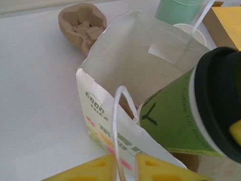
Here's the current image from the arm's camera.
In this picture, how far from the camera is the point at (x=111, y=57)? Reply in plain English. The distance between the lens and the point at (x=111, y=57) is 236 mm.
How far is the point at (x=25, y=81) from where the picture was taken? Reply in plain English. The distance between the camera and the point at (x=25, y=81) comes out to 448 mm.
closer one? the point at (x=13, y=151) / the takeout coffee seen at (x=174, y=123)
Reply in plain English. Comparing the point at (x=13, y=151) and the takeout coffee seen at (x=174, y=123), the smaller distance from the camera belongs to the takeout coffee seen at (x=174, y=123).
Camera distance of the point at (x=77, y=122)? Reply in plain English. The camera sees the point at (x=77, y=122) at a depth of 414 mm.
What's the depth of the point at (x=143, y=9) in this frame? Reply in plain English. The distance between the camera and the point at (x=143, y=9) comes out to 623 mm.
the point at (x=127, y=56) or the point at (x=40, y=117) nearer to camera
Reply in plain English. Between the point at (x=127, y=56) and the point at (x=40, y=117), the one more in the foreground is the point at (x=127, y=56).
